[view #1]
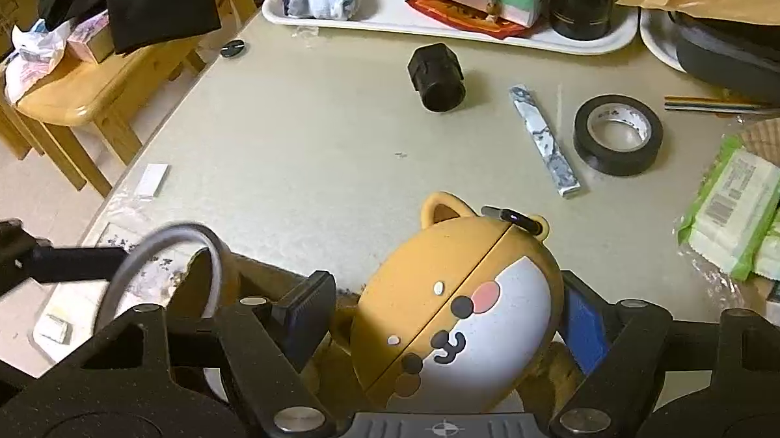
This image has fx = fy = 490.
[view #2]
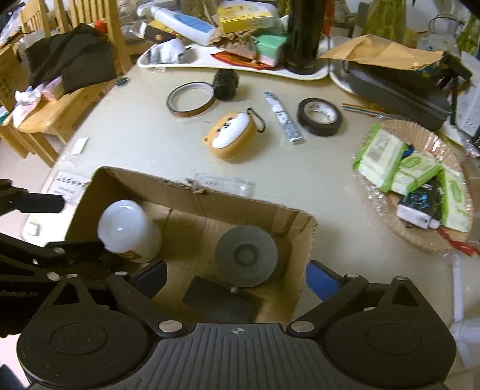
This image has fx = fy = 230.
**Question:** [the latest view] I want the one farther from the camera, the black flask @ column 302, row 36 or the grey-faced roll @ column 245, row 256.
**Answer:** Looking at the black flask @ column 302, row 36 and the grey-faced roll @ column 245, row 256, the one further back is the black flask.

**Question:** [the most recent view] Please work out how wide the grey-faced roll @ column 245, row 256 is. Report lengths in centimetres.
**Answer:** Edge to edge, the grey-faced roll @ column 245, row 256 spans 5.8 centimetres.

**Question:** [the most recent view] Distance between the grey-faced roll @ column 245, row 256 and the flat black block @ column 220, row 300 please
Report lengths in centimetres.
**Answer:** The distance of the grey-faced roll @ column 245, row 256 from the flat black block @ column 220, row 300 is about 5.7 centimetres.

